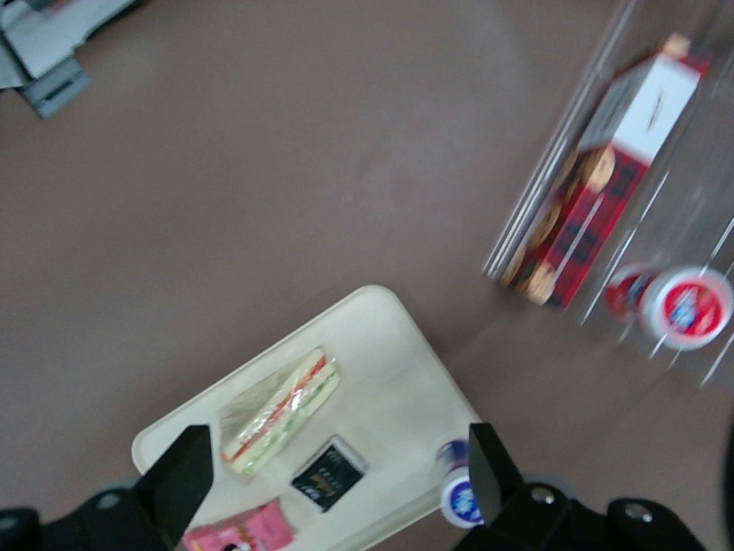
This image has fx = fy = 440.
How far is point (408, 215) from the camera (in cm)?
49.6
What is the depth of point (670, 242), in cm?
47.6
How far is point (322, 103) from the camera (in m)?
0.49
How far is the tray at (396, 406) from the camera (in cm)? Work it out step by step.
True size ≈ 35.0 cm
Edge pixels: (208, 522), (444, 368)
Apparent size = √((444 - 208)² + (522 - 368)²) = 282 px
Depth = focal length × true size / apparent size = 440 × 35.0 / 282 = 54.6 cm
